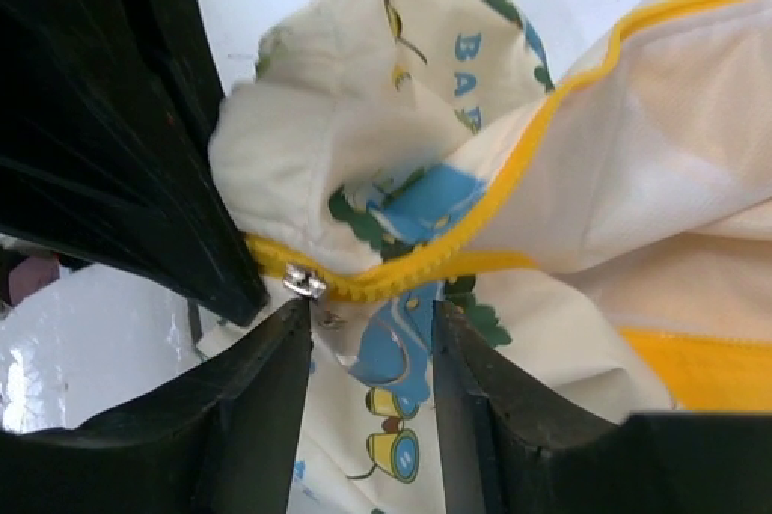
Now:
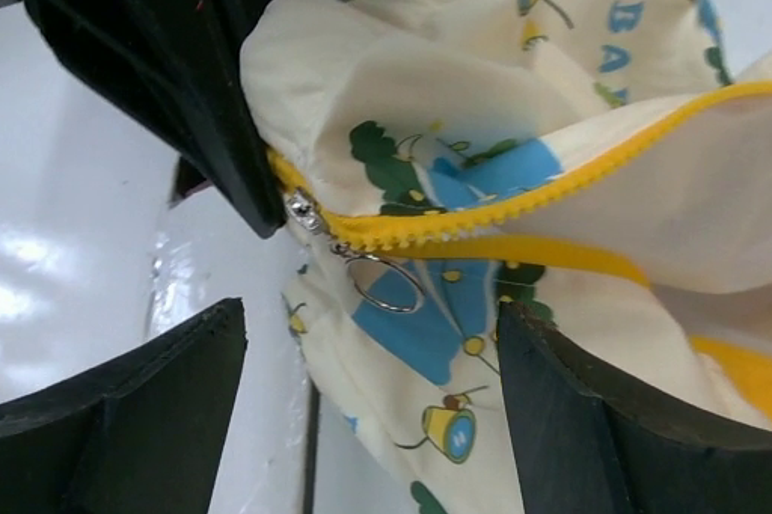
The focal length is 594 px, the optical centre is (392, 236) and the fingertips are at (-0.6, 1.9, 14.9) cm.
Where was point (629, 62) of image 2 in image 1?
[477, 84]
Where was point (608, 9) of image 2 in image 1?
[454, 42]
